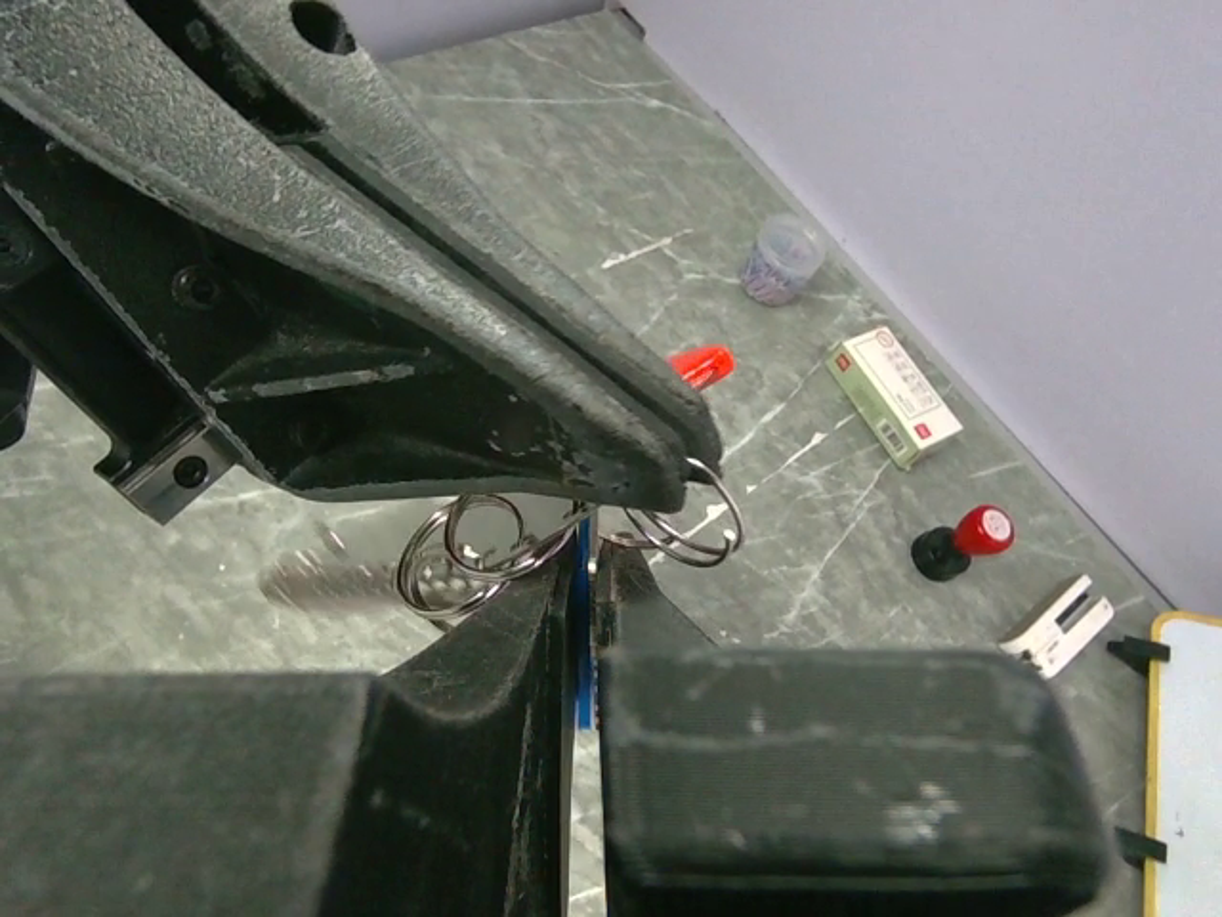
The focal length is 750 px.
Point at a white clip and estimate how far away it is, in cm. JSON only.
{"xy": [1058, 629], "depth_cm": 56.7}
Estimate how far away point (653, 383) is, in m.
0.100
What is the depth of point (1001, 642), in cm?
57.5
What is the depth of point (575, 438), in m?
0.100
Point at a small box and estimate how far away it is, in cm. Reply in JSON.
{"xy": [909, 419], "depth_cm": 60.5}
